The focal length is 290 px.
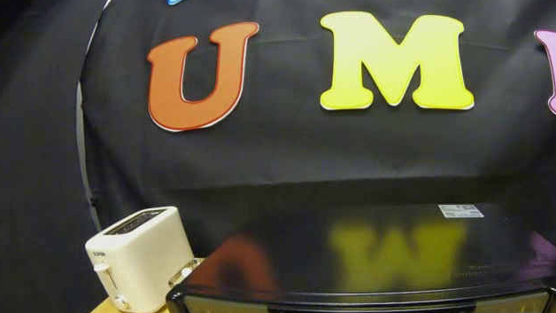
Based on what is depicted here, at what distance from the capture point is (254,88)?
0.61 meters

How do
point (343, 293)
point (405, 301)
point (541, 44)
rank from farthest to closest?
point (541, 44)
point (343, 293)
point (405, 301)

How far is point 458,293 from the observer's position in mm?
119

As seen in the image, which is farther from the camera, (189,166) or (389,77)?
(189,166)

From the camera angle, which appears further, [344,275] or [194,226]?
[194,226]

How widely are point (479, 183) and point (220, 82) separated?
0.63 m

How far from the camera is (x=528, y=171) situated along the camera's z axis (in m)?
0.46

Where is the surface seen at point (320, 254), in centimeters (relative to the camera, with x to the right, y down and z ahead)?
(3.1, 8.7, 21.1)

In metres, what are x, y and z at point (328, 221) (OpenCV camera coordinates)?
(0.053, 0.078, 0.291)

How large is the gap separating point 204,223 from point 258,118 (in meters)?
0.29

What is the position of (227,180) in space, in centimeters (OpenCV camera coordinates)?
(-11.4, 5.5, 62.3)

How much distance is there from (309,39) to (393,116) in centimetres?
27.3

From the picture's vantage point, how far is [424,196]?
51.7 cm

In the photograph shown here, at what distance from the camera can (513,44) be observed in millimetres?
468

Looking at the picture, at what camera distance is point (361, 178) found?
0.55m

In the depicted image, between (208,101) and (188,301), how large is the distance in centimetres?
53.6

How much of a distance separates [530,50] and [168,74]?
35.04 inches

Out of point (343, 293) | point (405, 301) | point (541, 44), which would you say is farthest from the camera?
point (541, 44)

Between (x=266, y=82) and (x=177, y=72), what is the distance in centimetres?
24.8

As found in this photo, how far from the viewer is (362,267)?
0.576 feet

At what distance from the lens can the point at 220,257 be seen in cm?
23.2

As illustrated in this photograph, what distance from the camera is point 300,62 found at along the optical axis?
586mm
